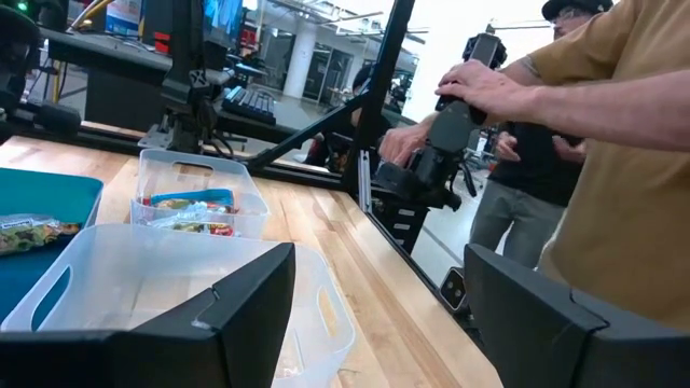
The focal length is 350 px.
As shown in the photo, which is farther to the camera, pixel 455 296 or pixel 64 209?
pixel 455 296

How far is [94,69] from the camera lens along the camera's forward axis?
1.53 m

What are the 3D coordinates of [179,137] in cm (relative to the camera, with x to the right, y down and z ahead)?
(-33.6, -12.0, 69.4)

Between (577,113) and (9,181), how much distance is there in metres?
0.60

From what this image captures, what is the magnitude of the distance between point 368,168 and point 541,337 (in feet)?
2.59

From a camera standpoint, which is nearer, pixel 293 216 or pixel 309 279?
pixel 309 279

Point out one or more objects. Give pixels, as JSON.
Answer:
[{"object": "person", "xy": [605, 140]}]

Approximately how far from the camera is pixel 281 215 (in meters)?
0.64

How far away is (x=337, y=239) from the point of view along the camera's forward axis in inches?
23.94

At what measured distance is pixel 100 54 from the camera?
1510mm

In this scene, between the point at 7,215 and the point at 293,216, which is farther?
the point at 293,216

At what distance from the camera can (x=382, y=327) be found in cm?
42.9

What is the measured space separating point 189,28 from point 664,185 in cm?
72.2

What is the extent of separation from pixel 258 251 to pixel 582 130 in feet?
1.25

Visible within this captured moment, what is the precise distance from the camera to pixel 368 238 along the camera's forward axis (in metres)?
0.65

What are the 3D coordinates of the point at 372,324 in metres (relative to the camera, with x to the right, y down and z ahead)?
(0.030, 0.157, 0.428)

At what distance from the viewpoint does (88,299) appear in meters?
0.29

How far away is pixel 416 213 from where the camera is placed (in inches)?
38.88
